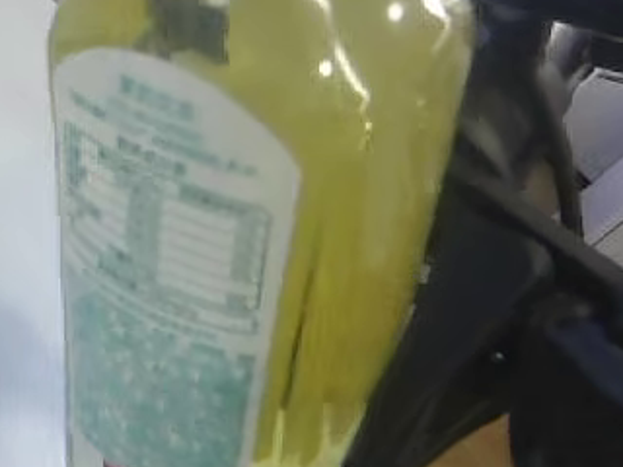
Query: What lateral offset do the fingertips have to make up to be aligned with the bottle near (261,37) (mm)? Digits only. Use signs: + is right.
Result: 2
Query: Estimate the distance from the camera to the bottle. Report lengths in mm. Digits only.
Result: 142
